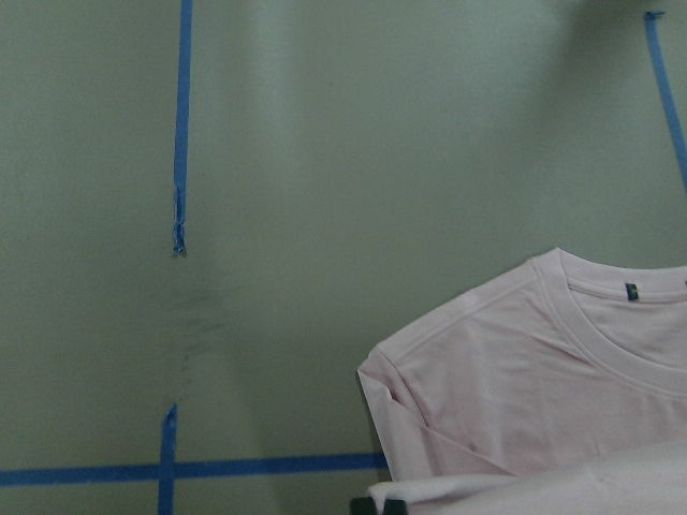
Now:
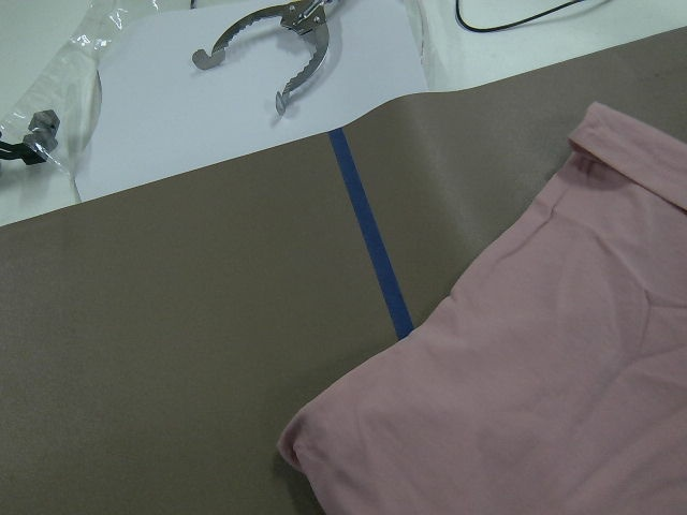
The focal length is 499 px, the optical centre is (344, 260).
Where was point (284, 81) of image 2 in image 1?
out of view
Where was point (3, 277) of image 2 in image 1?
out of view
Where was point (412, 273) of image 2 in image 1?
[203, 95]
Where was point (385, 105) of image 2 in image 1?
out of view
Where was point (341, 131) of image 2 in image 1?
out of view
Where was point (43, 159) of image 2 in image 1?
out of view
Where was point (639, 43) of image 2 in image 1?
out of view
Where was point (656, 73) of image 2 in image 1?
out of view
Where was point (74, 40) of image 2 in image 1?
out of view
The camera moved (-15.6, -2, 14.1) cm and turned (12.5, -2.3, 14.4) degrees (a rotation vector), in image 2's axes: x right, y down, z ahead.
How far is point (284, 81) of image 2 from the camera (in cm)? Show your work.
Same point in image 1: out of view, so can't triangulate
Estimated depth ≈ 50.5 cm
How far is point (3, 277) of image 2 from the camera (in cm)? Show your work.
Same point in image 1: out of view, so can't triangulate
Estimated depth ≈ 32.2 cm
